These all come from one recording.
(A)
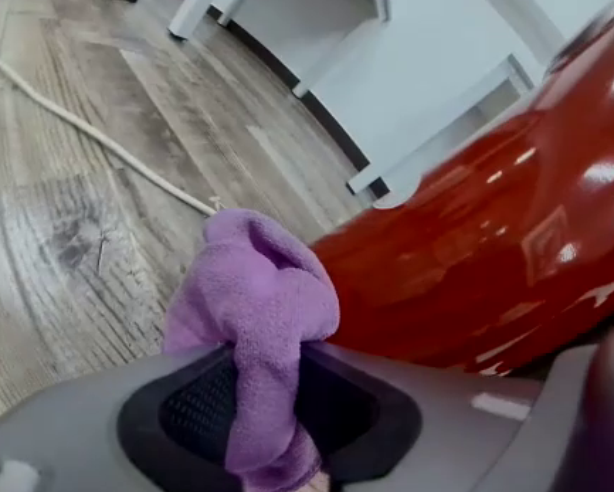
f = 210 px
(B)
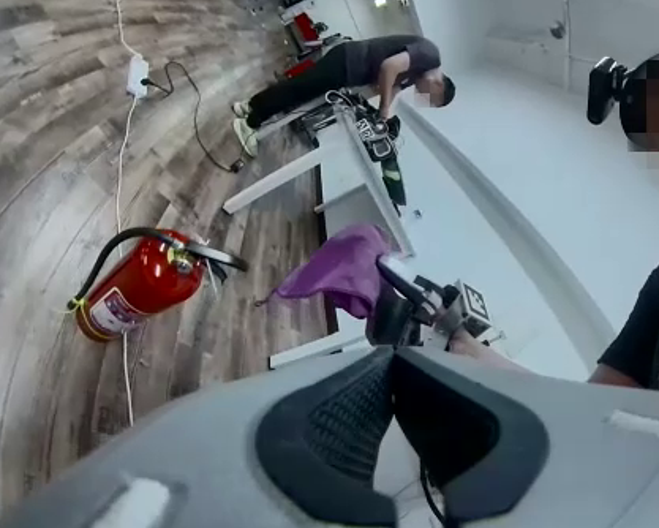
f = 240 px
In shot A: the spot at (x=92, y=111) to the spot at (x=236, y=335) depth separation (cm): 5
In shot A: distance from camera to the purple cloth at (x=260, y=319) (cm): 8
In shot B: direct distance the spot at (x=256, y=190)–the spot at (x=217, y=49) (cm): 153
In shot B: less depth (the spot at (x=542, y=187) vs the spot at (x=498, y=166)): spot at (x=542, y=187)
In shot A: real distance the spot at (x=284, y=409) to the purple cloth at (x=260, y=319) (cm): 4
